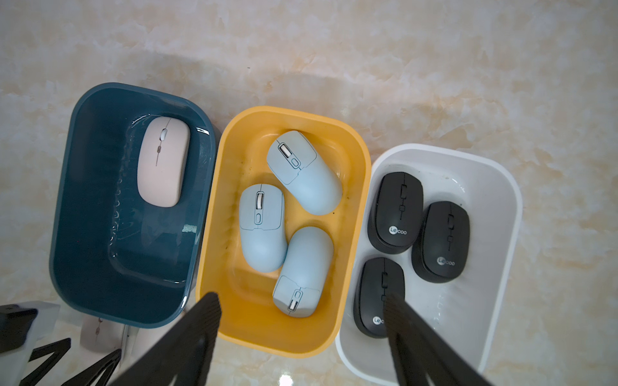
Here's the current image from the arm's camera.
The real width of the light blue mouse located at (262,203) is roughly 0.054 m.
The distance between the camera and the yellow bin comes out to 0.260 m.
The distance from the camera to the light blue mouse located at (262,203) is 0.266 m.
